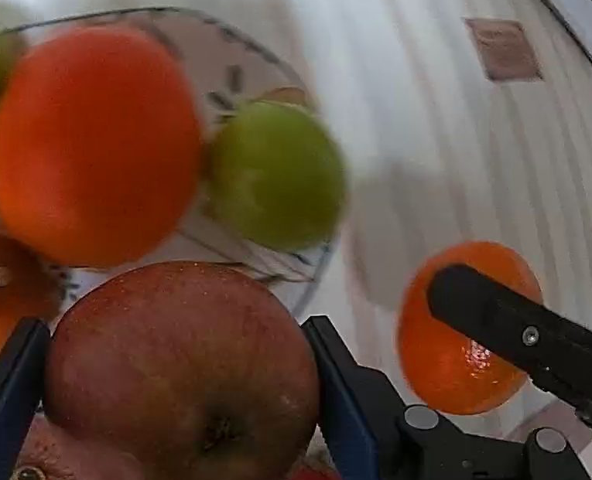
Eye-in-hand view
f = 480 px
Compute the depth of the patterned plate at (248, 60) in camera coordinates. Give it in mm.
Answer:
203 millimetres
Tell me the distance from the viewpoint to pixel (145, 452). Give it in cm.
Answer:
8.2 centimetres
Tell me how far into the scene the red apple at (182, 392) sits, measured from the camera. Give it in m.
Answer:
0.083 metres
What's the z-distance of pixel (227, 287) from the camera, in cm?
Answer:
9.8 centimetres
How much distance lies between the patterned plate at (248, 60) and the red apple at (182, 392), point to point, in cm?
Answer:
16.2 centimetres
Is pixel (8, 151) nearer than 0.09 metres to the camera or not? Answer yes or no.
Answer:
No
